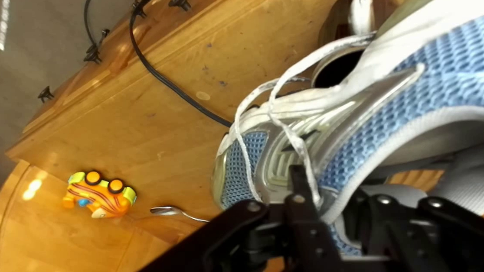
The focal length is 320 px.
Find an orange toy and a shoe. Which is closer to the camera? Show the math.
Orange toy: pixel (99, 194), depth ≈ 59.4 cm
Shoe: pixel (462, 60), depth ≈ 12.9 cm
Comparison: 12.9 < 59.4
Answer: shoe
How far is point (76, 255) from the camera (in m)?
0.659
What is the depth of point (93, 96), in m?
0.434
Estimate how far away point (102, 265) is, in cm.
69.5
